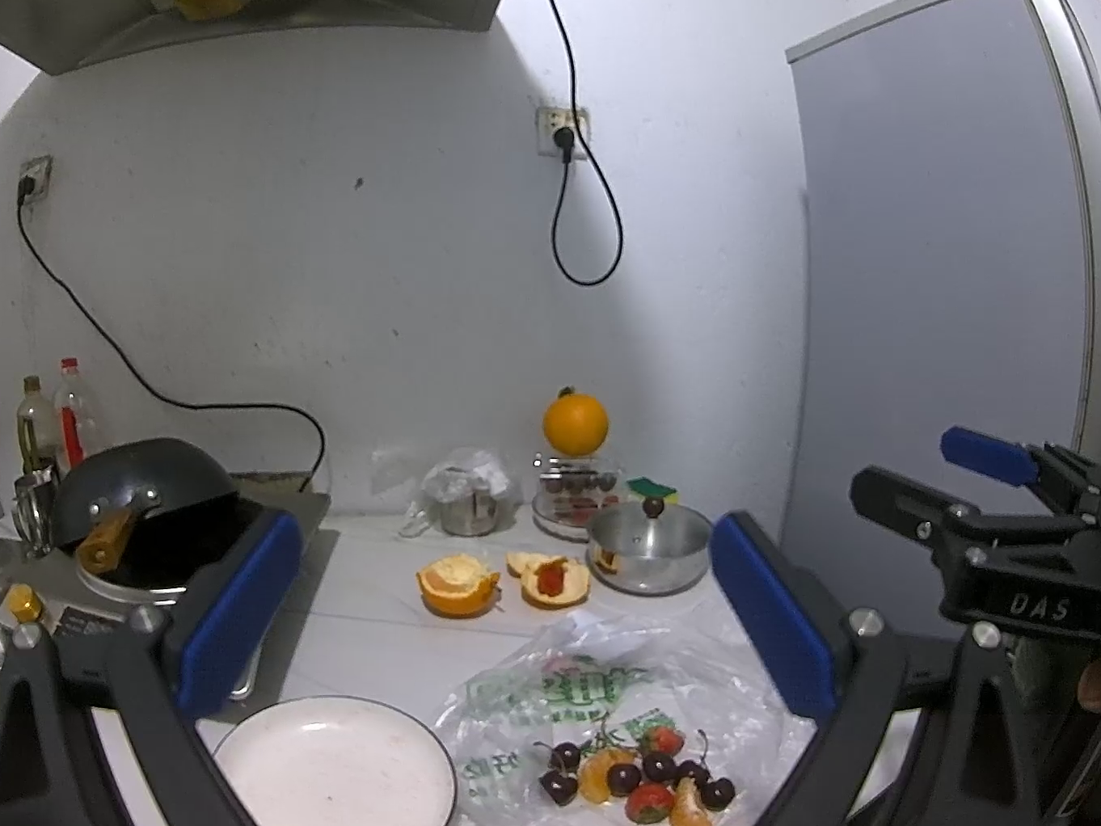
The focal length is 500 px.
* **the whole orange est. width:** 8.9 cm
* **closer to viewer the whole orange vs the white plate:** the white plate
